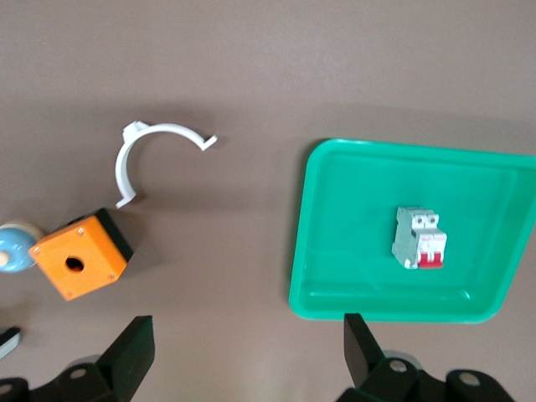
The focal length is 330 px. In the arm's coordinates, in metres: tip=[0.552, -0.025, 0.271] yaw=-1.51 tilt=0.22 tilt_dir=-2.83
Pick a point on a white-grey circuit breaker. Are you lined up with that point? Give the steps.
White-grey circuit breaker: pixel (419, 238)
Spot straight below the gripper: (247, 180)
Error right in the picture ≈ 0.211 m
Error up in the picture ≈ -0.064 m
Picture right, in the arm's axes = (cos(yaw), sin(yaw)) = (cos(-1.51), sin(-1.51)) = (0.061, -0.998)
Picture up, in the arm's axes = (-sin(yaw), cos(yaw)) = (0.998, 0.061)
Move = error right × picture right + error up × picture up = 0.211 × (0.061, -0.998) + (-0.064) × (0.998, 0.061) = (-0.051, -0.214) m
Target = tip + move = (0.552, -0.025) + (-0.051, -0.214) = (0.501, -0.239) m
Length of the move = √((-0.051)² + (-0.214)²) = 0.220 m
Lined up (within 0.02 m)? 0.220 ≥ 0.02, so no
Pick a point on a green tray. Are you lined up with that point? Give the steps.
Green tray: pixel (352, 250)
Spot straight below the gripper: (247, 180)
Error right in the picture ≈ 0.149 m
Error up in the picture ≈ -0.111 m
Picture right, in the arm's axes = (cos(yaw), sin(yaw)) = (cos(-1.51), sin(-1.51)) = (0.061, -0.998)
Picture up, in the arm's axes = (-sin(yaw), cos(yaw)) = (0.998, 0.061)
Move = error right × picture right + error up × picture up = 0.149 × (0.061, -0.998) + (-0.111) × (0.998, 0.061) = (-0.102, -0.155) m
Target = tip + move = (0.552, -0.025) + (-0.102, -0.155) = (0.450, -0.180) m
Length of the move = √((-0.102)² + (-0.155)²) = 0.186 m
Lined up (within 0.02 m)? 0.186 ≥ 0.02, so no
